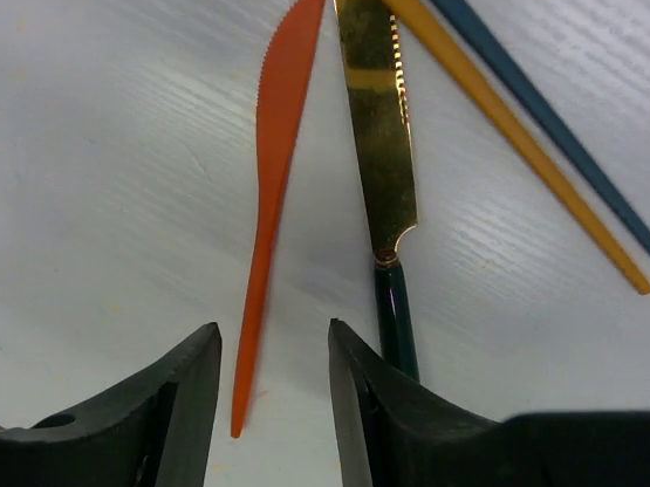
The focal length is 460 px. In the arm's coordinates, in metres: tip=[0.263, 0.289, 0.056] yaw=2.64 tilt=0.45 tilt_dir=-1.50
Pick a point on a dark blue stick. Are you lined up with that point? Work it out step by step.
Dark blue stick: pixel (450, 4)
Going straight down, the gripper lands at: (297, 282)
Error right in the picture ≈ 0.042 m
Error up in the picture ≈ 0.092 m
Picture right, in the arm's axes = (cos(yaw), sin(yaw)) = (cos(2.64), sin(2.64)) = (-0.877, 0.481)
Picture up, in the arm's axes = (-sin(yaw), cos(yaw)) = (-0.481, -0.877)
Move = error right * picture right + error up * picture up = 0.042 * (-0.877, 0.481) + 0.092 * (-0.481, -0.877) = (-0.081, -0.060) m
New position = tip + move = (0.263, 0.289) + (-0.081, -0.060) = (0.182, 0.229) m
Distance to move = sqrt((-0.081)^2 + (-0.060)^2) = 0.101 m
Lined up (within 0.02 m)? 0.101 >= 0.02, so no
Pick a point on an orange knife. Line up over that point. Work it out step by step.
Orange knife: pixel (289, 56)
Going straight down, the gripper lands at: (297, 282)
Error right in the picture ≈ 0.000 m
Error up in the picture ≈ 0.080 m
Picture right, in the arm's axes = (cos(yaw), sin(yaw)) = (cos(2.64), sin(2.64)) = (-0.877, 0.481)
Picture up, in the arm's axes = (-sin(yaw), cos(yaw)) = (-0.481, -0.877)
Move = error right * picture right + error up * picture up = 0.000 * (-0.877, 0.481) + 0.080 * (-0.481, -0.877) = (-0.038, -0.070) m
New position = tip + move = (0.263, 0.289) + (-0.038, -0.070) = (0.225, 0.219) m
Distance to move = sqrt((-0.038)^2 + (-0.070)^2) = 0.080 m
Lined up already (within 0.02 m)? 0.080 >= 0.02, so no
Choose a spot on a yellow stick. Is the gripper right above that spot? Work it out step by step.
Yellow stick: pixel (524, 142)
Going straight down, the gripper lands at: (297, 282)
Error right in the picture ≈ 0.068 m
Error up in the picture ≈ 0.058 m
Picture right, in the arm's axes = (cos(yaw), sin(yaw)) = (cos(2.64), sin(2.64)) = (-0.877, 0.481)
Picture up, in the arm's axes = (-sin(yaw), cos(yaw)) = (-0.481, -0.877)
Move = error right * picture right + error up * picture up = 0.068 * (-0.877, 0.481) + 0.058 * (-0.481, -0.877) = (-0.088, -0.018) m
New position = tip + move = (0.263, 0.289) + (-0.088, -0.018) = (0.175, 0.271) m
Distance to move = sqrt((-0.088)^2 + (-0.018)^2) = 0.090 m
Lined up (within 0.02 m)? 0.090 >= 0.02, so no
